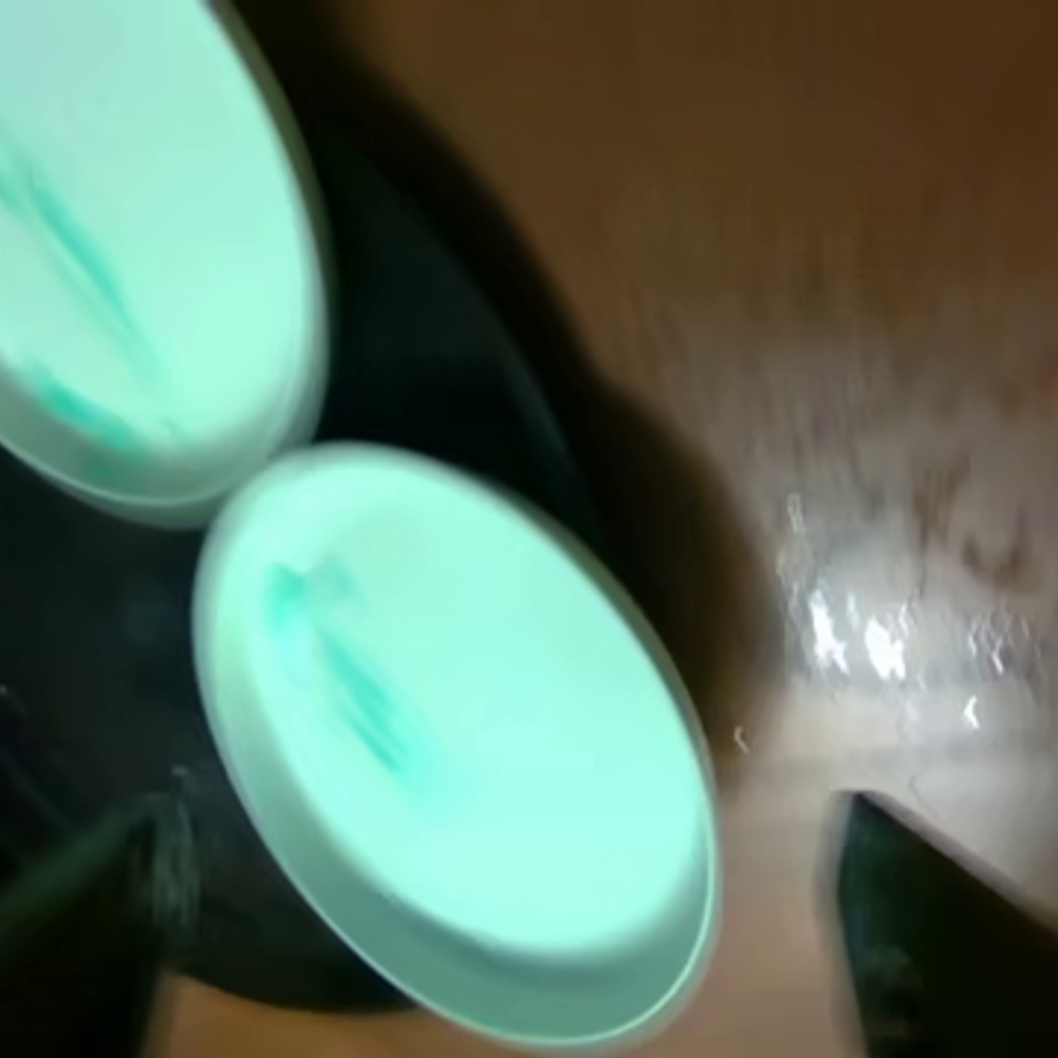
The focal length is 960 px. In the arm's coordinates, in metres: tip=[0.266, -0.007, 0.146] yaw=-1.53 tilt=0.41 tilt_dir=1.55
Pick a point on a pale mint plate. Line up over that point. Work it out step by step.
Pale mint plate: pixel (45, 151)
Where the gripper would land: (762, 429)
Offset right in the image ~ -0.204 m
Offset up in the image ~ 0.061 m
Image right, in the arm's axes = (cos(yaw), sin(yaw)) = (cos(-1.53), sin(-1.53)) = (0.041, -0.999)
Image up, in the arm's axes = (-sin(yaw), cos(yaw)) = (0.999, 0.041)
Move = offset right * image right + offset up * image up = -0.204 * (0.041, -0.999) + 0.061 * (0.999, 0.041) = (0.053, 0.206) m
Goal = tip + move = (0.266, -0.007) + (0.053, 0.206) = (0.319, 0.199) m
Length of the move = sqrt(0.053**2 + 0.206**2) = 0.213 m
Lined up before moving (within 0.02 m)? 0.213 >= 0.02, so no
